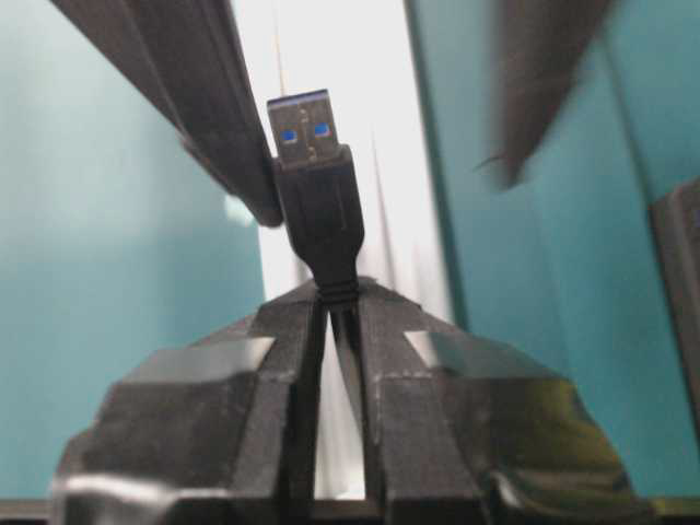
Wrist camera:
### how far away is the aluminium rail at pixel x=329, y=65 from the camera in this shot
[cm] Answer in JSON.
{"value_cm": 26.8}

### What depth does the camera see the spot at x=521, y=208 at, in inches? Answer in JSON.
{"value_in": 10.8}

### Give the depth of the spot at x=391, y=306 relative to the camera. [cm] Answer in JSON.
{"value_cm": 12.6}

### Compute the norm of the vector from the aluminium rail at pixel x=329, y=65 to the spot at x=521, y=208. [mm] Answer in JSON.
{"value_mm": 91}

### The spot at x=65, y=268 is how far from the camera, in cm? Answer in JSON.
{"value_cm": 27.1}

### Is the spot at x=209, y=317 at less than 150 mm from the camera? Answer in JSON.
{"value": false}

